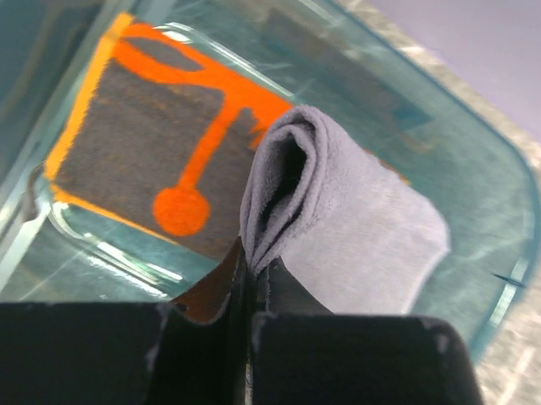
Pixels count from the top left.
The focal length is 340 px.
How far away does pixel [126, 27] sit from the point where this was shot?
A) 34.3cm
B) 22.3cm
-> B
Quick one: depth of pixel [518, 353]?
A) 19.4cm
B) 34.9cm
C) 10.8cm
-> B
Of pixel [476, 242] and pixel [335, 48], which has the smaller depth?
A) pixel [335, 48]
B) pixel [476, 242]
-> A
